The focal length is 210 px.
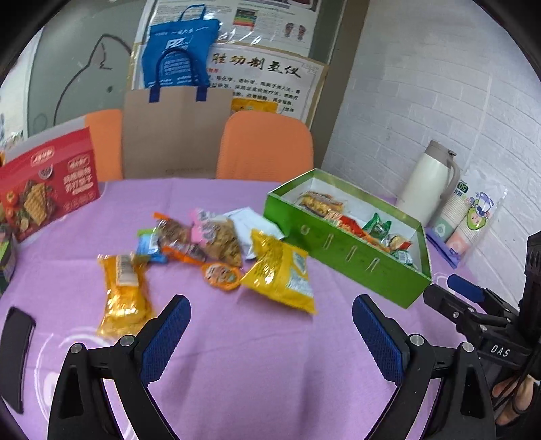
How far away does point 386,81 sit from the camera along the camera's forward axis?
0.60m

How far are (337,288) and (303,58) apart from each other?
1030 millimetres

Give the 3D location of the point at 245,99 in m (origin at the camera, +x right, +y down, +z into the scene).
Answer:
(-0.122, -0.644, 0.828)

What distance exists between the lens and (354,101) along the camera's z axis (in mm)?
824

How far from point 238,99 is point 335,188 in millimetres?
718

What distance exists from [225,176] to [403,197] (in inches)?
22.63

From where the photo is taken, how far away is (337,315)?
23.8 cm

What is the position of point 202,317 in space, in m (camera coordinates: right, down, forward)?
(-0.074, 0.087, 0.202)

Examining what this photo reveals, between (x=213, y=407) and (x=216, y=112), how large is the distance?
813mm

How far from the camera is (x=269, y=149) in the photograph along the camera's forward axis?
69.5 cm

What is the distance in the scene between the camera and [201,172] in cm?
76.6

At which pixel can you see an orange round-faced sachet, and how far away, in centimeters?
(221,276), 23.2 centimeters

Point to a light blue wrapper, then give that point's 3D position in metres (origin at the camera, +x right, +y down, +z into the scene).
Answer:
[148,242], at (-0.156, 0.008, 0.233)

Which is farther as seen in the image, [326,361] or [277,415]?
[326,361]

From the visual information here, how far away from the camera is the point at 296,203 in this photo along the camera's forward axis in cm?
40.8

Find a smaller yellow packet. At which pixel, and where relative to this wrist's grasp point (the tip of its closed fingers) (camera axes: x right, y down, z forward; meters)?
(123, 298), offset (-0.136, 0.023, 0.021)

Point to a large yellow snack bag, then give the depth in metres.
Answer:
[280, 270], 0.219 metres

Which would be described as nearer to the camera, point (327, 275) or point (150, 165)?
point (327, 275)

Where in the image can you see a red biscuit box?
[47, 193]

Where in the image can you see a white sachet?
[254,224]

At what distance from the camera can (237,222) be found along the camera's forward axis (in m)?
0.30

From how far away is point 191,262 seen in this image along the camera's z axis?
0.24 metres

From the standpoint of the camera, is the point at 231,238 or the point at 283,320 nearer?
the point at 283,320
